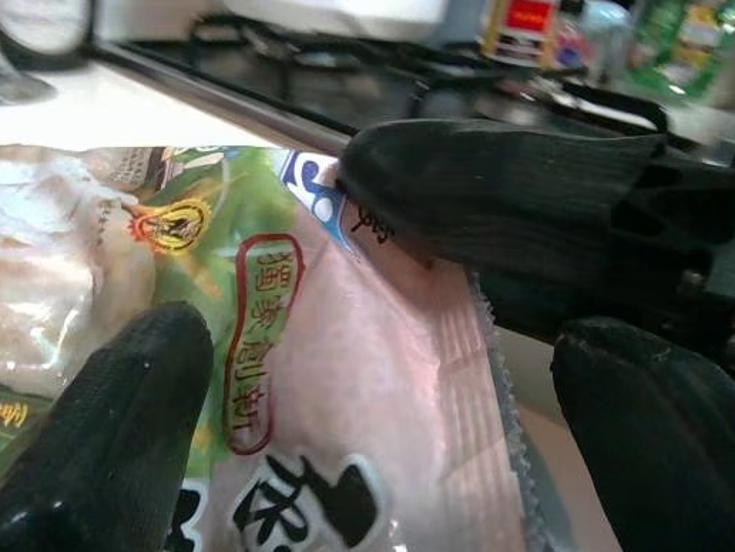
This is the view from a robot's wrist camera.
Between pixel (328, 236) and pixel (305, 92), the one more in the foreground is pixel (328, 236).
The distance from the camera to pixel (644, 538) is 7.4 cm.
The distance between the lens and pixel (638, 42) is 64.5 cm.
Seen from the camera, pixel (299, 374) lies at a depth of 10.2 cm.
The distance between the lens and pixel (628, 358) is 8.1 cm.
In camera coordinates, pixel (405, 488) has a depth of 8.5 cm.
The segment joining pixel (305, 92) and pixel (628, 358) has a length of 34.0 cm.
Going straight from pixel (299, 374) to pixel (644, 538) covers 5.7 cm.
